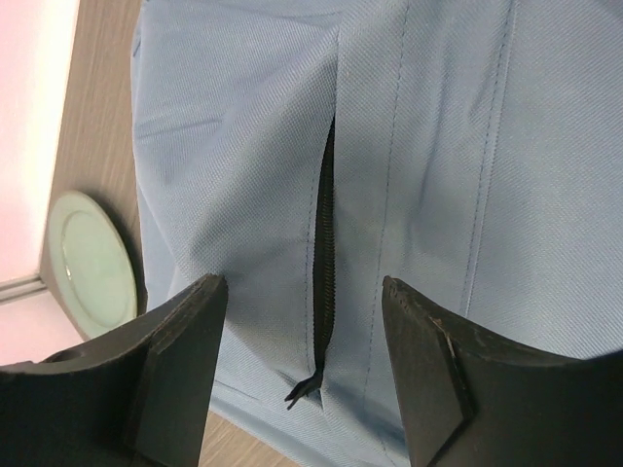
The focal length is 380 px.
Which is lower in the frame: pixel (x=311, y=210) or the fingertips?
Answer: the fingertips
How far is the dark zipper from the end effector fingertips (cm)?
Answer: 2.8 cm
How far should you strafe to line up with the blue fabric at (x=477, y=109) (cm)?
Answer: right by 6.6 cm
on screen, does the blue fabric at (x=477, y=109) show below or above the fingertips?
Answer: above
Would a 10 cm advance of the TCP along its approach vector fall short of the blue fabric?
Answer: no
